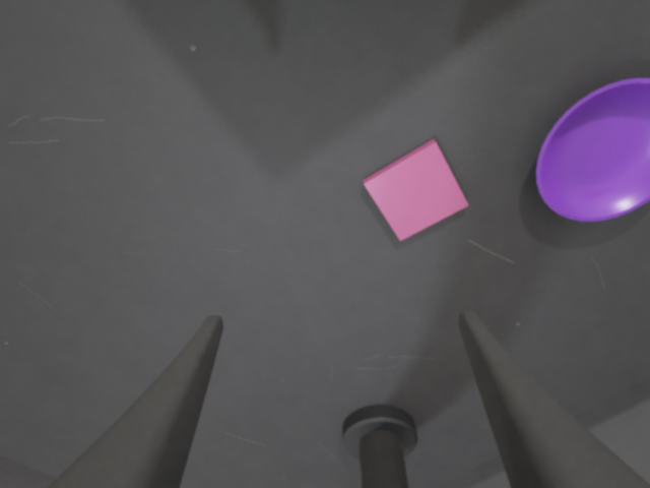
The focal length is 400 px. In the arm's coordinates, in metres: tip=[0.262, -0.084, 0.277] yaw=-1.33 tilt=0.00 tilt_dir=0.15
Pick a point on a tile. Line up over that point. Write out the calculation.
Tile: pixel (415, 190)
Spot straight below the gripper: (336, 165)
Offset right in the picture ≈ 0.063 m
Offset up in the picture ≈ -0.020 m
Picture right, in the arm's axes = (cos(yaw), sin(yaw)) = (cos(-1.33), sin(-1.33)) = (0.238, -0.971)
Picture up, in the arm's axes = (-sin(yaw), cos(yaw)) = (0.971, 0.238)
Move = offset right × picture right + offset up × picture up = 0.063 × (0.238, -0.971) + (-0.020) × (0.971, 0.238) = (-0.004, -0.066) m
Target = tip + move = (0.262, -0.084) + (-0.004, -0.066) = (0.258, -0.150) m
Distance to move = √((-0.004)² + (-0.066)²) = 0.066 m
Lined up before the move (within 0.02 m)? 0.066 ≥ 0.02, so no
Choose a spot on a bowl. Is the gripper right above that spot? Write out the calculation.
Bowl: pixel (599, 155)
Spot straight below the gripper: (336, 165)
Offset right in the picture ≈ 0.202 m
Offset up in the picture ≈ 0.005 m
Picture right, in the arm's axes = (cos(yaw), sin(yaw)) = (cos(-1.33), sin(-1.33)) = (0.238, -0.971)
Picture up, in the arm's axes = (-sin(yaw), cos(yaw)) = (0.971, 0.238)
Move = offset right × picture right + offset up × picture up = 0.202 × (0.238, -0.971) + 0.005 × (0.971, 0.238) = (0.053, -0.195) m
Target = tip + move = (0.262, -0.084) + (0.053, -0.195) = (0.315, -0.279) m
Distance to move = √(0.053² + (-0.195)²) = 0.202 m
Lined up (within 0.02 m)? 0.202 ≥ 0.02, so no
